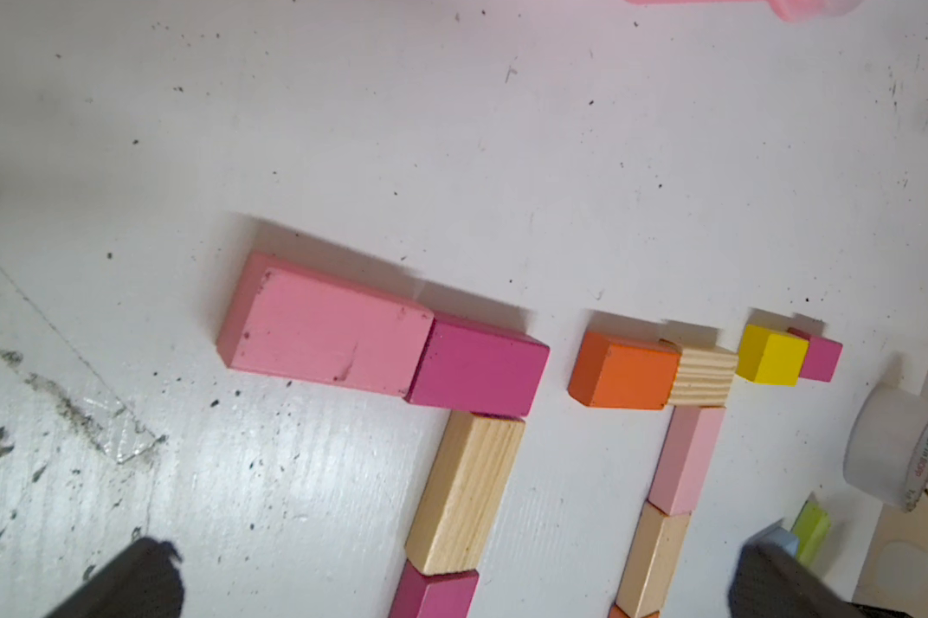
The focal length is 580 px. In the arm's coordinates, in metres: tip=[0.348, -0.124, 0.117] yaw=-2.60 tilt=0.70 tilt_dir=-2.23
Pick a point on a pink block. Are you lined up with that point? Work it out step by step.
Pink block: at (309, 327)
Where the gripper would land, going straight down: (268, 375)
Error right in the picture ≈ 0.012 m
Error up in the picture ≈ 0.010 m
Picture right, in the arm's axes = (cos(yaw), sin(yaw)) = (cos(-2.60), sin(-2.60)) = (-0.857, -0.516)
Picture up, in the arm's axes = (-sin(yaw), cos(yaw)) = (0.516, -0.857)
Move = error right * picture right + error up * picture up = 0.012 * (-0.857, -0.516) + 0.010 * (0.516, -0.857) = (-0.005, -0.015) m
Target = tip + move = (0.348, -0.124) + (-0.005, -0.015) = (0.343, -0.139) m
Length of the move = sqrt((-0.005)^2 + (-0.015)^2) = 0.016 m
Lined up (within 0.02 m)? 0.016 < 0.02, so yes
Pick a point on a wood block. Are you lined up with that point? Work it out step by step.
Wood block: at (471, 468)
Where the gripper would land, going straight down: (268, 375)
Error right in the picture ≈ 0.073 m
Error up in the picture ≈ -0.058 m
Picture right, in the arm's axes = (cos(yaw), sin(yaw)) = (cos(-2.60), sin(-2.60)) = (-0.857, -0.516)
Picture up, in the arm's axes = (-sin(yaw), cos(yaw)) = (0.516, -0.857)
Move = error right * picture right + error up * picture up = 0.073 * (-0.857, -0.516) + (-0.058) * (0.516, -0.857) = (-0.092, 0.012) m
Target = tip + move = (0.348, -0.124) + (-0.092, 0.012) = (0.256, -0.112) m
Length of the move = sqrt((-0.092)^2 + 0.012^2) = 0.093 m
Lined up (within 0.02 m)? 0.093 >= 0.02, so no
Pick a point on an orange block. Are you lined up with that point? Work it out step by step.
Orange block: at (621, 370)
Where the gripper would land, going straight down: (268, 375)
Error right in the picture ≈ 0.156 m
Error up in the picture ≈ -0.044 m
Picture right, in the arm's axes = (cos(yaw), sin(yaw)) = (cos(-2.60), sin(-2.60)) = (-0.857, -0.516)
Picture up, in the arm's axes = (-sin(yaw), cos(yaw)) = (0.516, -0.857)
Move = error right * picture right + error up * picture up = 0.156 * (-0.857, -0.516) + (-0.044) * (0.516, -0.857) = (-0.156, -0.043) m
Target = tip + move = (0.348, -0.124) + (-0.156, -0.043) = (0.192, -0.167) m
Length of the move = sqrt((-0.156)^2 + (-0.043)^2) = 0.162 m
Lined up (within 0.02 m)? 0.162 >= 0.02, so no
